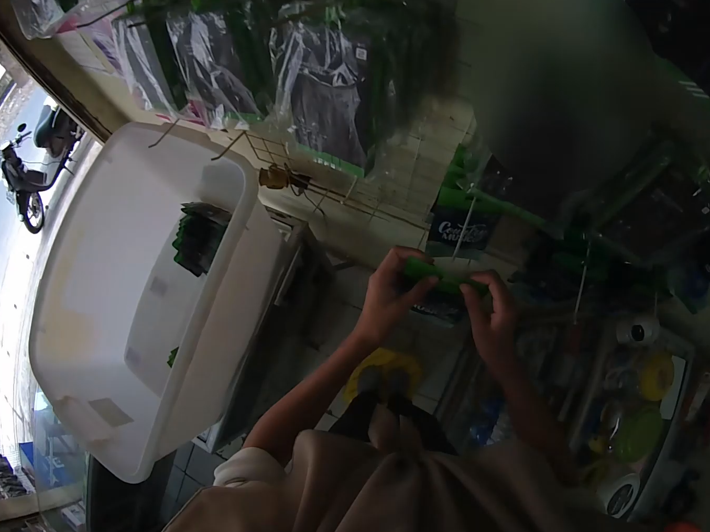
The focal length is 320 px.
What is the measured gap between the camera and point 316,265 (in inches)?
48.02

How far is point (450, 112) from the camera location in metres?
0.405

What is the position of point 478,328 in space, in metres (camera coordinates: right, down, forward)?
(0.138, 0.072, 0.341)

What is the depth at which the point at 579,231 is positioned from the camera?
0.331 metres

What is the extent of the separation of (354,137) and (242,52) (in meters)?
0.155

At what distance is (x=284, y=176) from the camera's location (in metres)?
0.851

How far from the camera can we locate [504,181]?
0.292 meters

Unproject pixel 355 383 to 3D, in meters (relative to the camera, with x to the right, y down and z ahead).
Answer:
(-0.002, 0.481, 1.253)

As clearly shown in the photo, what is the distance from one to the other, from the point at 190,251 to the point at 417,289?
28.90 inches

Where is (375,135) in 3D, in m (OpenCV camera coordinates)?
(0.018, -0.119, 0.278)

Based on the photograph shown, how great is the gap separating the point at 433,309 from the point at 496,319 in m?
0.104

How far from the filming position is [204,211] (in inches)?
34.42

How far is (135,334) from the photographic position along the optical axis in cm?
85.3

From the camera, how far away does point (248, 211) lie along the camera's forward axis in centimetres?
51.4

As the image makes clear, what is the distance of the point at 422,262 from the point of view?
0.344m
